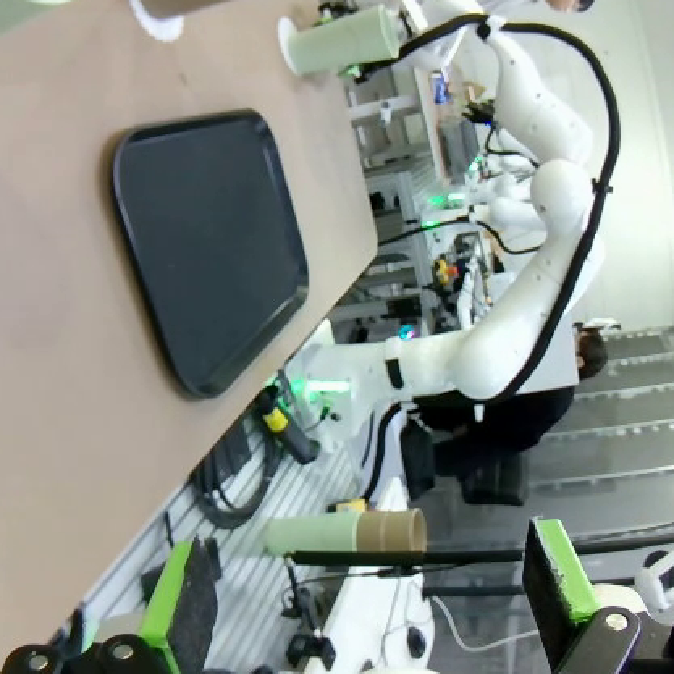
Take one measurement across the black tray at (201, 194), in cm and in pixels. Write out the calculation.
Physical span ≈ 26.4 cm
Opposite edges: (181, 122), (246, 365)
Span in the image = √((246 - 181)² + (365 - 122)²) = 252 px
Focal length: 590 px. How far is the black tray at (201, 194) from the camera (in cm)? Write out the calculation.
Distance = focal length · physical span / span in the image = 590 · 26.4 / 252 = 61.8 cm
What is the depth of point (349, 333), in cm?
291.3
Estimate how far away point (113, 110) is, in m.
0.47
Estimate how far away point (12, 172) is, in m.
0.36
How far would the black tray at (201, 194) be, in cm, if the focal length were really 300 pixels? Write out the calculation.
Distance = focal length · physical span / span in the image = 300 · 26.4 / 252 = 31.4 cm
